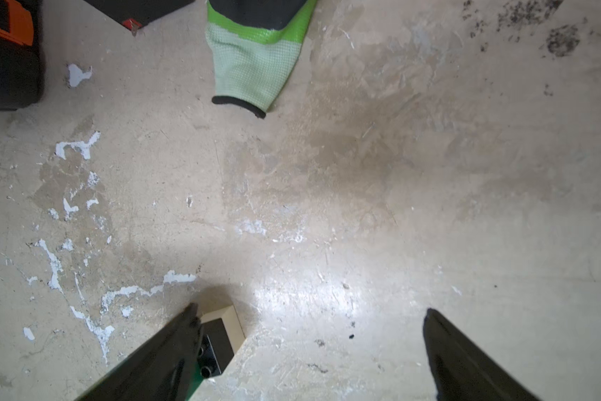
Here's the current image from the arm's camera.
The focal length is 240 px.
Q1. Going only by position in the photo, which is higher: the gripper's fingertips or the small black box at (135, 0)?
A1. the small black box at (135, 0)

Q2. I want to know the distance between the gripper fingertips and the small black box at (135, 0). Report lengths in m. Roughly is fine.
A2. roughly 0.25 m

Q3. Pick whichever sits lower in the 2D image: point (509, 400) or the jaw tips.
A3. point (509, 400)

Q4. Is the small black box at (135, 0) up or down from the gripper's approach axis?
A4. up

